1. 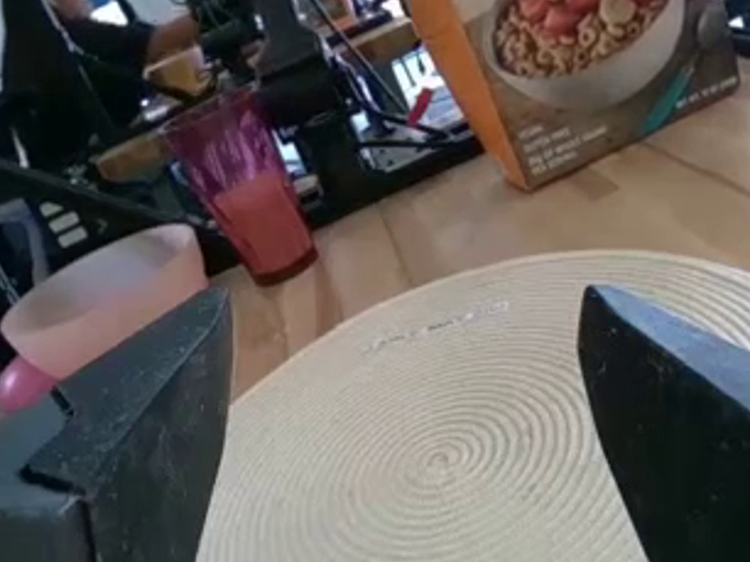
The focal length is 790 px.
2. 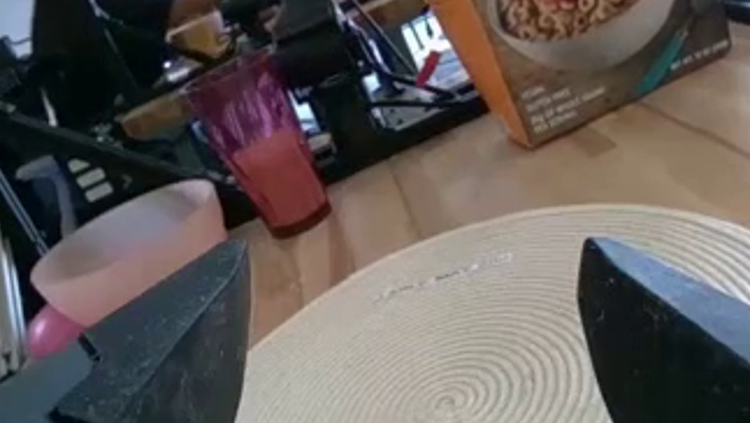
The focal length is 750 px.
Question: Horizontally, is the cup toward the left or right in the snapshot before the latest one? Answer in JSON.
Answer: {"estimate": "left"}

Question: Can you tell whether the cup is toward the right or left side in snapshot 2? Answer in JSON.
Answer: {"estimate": "left"}

